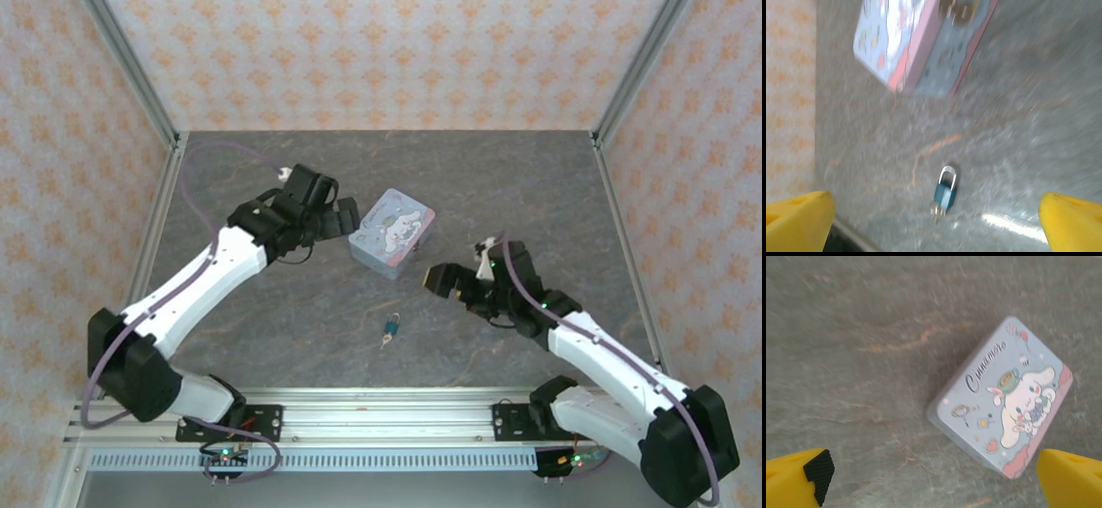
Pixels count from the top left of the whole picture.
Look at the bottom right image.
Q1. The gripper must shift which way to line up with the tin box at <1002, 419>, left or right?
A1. right

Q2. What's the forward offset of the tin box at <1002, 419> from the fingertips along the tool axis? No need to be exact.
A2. around 13 centimeters

